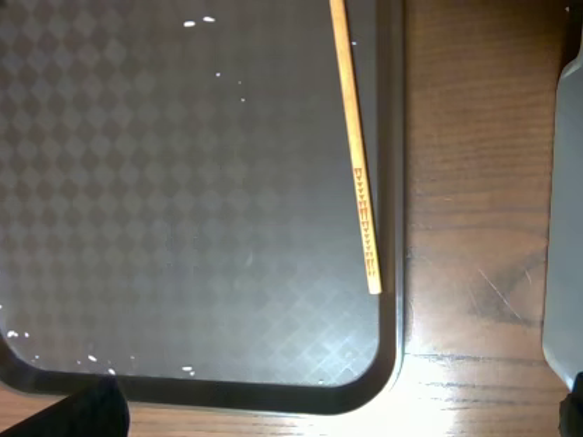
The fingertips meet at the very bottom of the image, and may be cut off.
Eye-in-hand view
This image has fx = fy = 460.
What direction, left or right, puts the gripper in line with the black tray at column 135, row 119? left
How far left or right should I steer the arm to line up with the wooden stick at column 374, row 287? That's 2.1 cm to the right.
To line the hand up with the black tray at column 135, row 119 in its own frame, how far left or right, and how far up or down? It's 12.3 cm to the left and 3.0 cm up in the gripper's frame.
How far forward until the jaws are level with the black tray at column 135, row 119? Roughly 20.7 cm ahead of the tips.
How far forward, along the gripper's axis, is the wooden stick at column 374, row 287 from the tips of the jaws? Something like 16.4 cm.
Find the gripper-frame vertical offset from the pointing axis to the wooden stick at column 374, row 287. Go 6.1 cm down.
